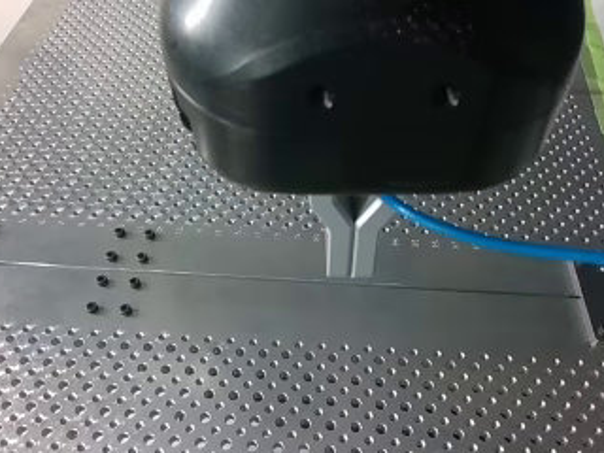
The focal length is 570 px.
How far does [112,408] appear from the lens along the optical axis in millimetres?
456

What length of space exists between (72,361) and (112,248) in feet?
0.405

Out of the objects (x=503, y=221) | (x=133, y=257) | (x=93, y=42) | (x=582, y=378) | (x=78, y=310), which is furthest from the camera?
(x=93, y=42)

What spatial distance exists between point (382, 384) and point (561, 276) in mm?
213

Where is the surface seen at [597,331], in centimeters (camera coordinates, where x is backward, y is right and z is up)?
(-50.3, 26.0, -9.2)

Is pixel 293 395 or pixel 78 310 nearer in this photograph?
pixel 293 395

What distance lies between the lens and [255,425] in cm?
44.8

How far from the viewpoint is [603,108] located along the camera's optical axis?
2.365 ft

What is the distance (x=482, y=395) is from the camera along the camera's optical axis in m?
0.466

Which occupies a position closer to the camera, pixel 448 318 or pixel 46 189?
pixel 448 318

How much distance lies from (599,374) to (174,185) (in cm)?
44.8

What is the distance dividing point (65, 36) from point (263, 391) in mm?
612

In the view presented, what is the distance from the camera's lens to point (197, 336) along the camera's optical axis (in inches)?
19.73

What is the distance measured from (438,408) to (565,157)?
14.06 inches

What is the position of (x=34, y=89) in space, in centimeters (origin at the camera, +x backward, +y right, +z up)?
(-73.8, -33.8, 17.3)

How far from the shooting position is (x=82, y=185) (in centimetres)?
62.4

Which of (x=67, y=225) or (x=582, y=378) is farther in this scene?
(x=67, y=225)

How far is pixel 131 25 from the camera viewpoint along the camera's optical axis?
33.06 inches

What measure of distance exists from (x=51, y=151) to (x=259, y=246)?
27.9cm

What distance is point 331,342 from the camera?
49.8cm

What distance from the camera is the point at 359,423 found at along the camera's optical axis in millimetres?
450

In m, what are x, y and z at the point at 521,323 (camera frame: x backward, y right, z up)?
(-0.513, 0.197, -0.087)

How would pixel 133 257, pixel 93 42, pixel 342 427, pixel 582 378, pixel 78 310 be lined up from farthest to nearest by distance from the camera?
pixel 93 42 → pixel 133 257 → pixel 78 310 → pixel 582 378 → pixel 342 427
